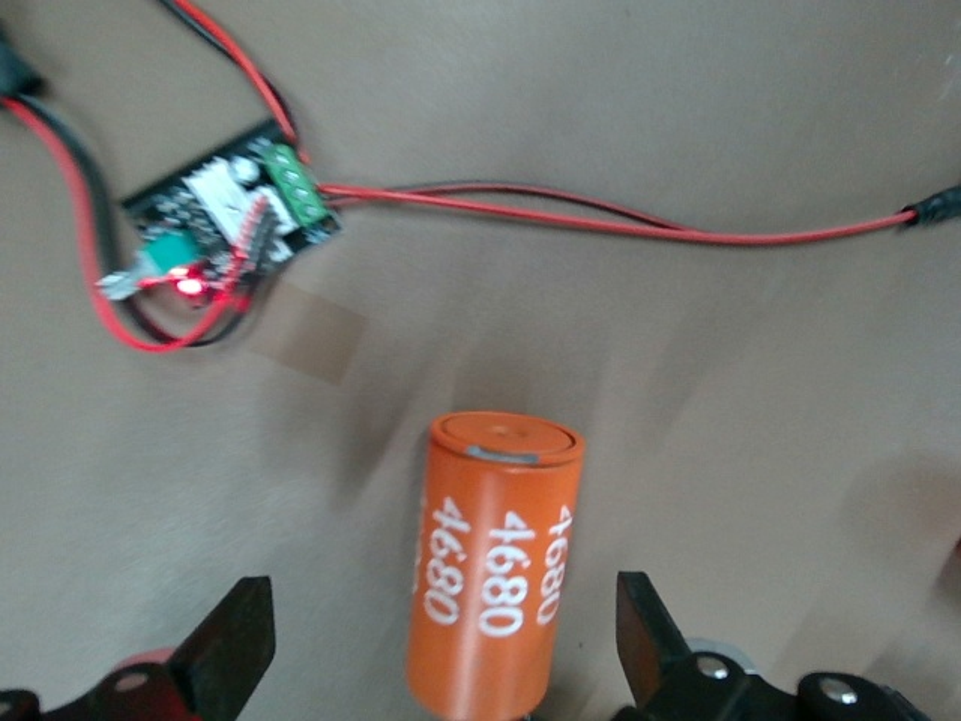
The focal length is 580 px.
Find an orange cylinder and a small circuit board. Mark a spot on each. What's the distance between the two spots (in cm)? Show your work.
Orange cylinder: pixel (502, 469), depth ≈ 15.0 cm
Small circuit board: pixel (188, 217), depth ≈ 15.9 cm
Gap in the image plane ≈ 10.9 cm
Depth gap = 15.9 − 15.0 = 0.9 cm
Distance = √(gap in the image plane² + depth gap²) = √(10.9² + 0.9²) = 10.9 cm
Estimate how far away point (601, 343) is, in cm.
19.0
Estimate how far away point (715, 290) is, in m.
0.19
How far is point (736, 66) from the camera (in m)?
0.18
